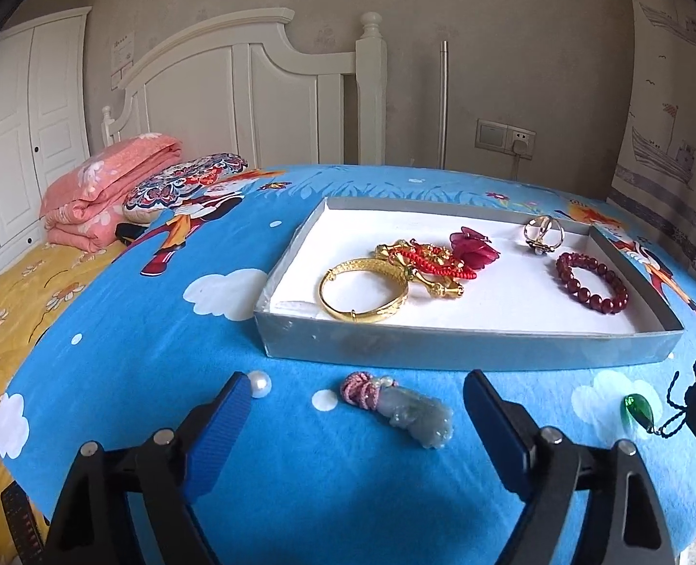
Point column 532, row 94 appears at a camera distance of 58.2 cm.
Measured in 3D, the distance from the pearl at pixel column 261, row 383 to the jade pendant at pixel column 417, row 416 is 7.3 cm.
A straight line from the patterned pillow at pixel column 185, row 182 to the grey tray at pixel column 456, row 348 would be 69.0 cm long.
Measured in 3D, the distance from the white headboard at pixel column 243, row 100 to point column 294, row 509 is 106.9 cm.
